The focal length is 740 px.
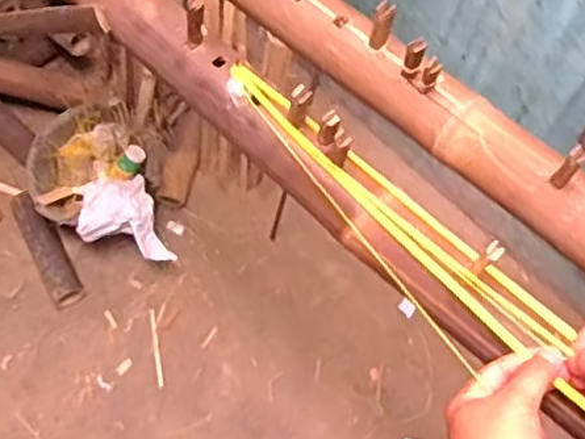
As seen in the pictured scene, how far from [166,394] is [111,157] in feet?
1.59

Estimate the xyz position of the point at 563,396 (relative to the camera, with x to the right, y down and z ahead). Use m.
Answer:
(0.198, 0.129, 0.579)

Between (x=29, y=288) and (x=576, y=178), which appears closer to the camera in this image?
(x=576, y=178)

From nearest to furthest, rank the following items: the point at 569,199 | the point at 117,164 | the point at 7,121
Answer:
1. the point at 569,199
2. the point at 117,164
3. the point at 7,121

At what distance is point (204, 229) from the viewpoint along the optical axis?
1.55 metres

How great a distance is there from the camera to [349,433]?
140.3cm

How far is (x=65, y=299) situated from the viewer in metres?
1.42

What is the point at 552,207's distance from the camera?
0.64 meters

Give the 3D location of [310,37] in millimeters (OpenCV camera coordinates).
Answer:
(17, -174, 703)

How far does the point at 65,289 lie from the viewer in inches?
55.63

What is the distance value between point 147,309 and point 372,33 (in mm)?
958

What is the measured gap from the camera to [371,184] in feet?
2.06

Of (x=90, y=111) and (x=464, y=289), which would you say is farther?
(x=90, y=111)

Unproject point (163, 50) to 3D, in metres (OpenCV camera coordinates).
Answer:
(-0.124, -0.162, 0.693)

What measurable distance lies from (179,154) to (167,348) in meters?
0.40

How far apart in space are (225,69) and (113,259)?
91.2 cm

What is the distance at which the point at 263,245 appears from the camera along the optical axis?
5.061 ft

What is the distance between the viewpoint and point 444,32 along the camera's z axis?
1.19 meters

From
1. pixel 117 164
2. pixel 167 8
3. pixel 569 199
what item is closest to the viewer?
pixel 569 199

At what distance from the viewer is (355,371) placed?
144.5 centimetres

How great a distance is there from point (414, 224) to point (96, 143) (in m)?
1.01

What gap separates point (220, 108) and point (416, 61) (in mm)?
179

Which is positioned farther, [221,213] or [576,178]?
[221,213]
